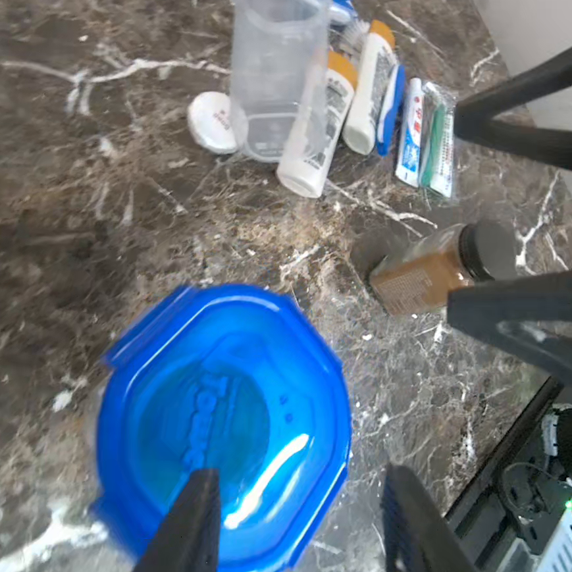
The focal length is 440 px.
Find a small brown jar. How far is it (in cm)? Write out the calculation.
Position in the image: (465, 256)
Opposite edges: (376, 294), (514, 239)
Size in the image = √((514 − 376)² + (294 − 239)²) = 149 px
Actual size ≈ 11.0 cm
Depth = focal length × actual size ÷ size in the image = 440 × 11.0 ÷ 149 = 32.5 cm
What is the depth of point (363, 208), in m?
0.393
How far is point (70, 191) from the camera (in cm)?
27.4
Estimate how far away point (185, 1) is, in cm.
35.6
